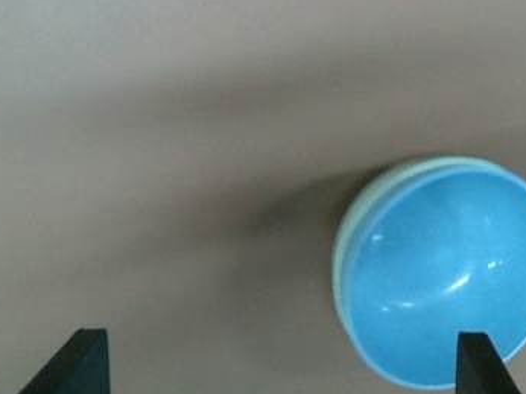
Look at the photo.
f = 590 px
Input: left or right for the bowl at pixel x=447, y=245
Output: Right.
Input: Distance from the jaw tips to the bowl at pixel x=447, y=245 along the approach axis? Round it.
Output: 8 inches.
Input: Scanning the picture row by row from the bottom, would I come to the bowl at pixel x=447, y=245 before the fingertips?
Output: No.
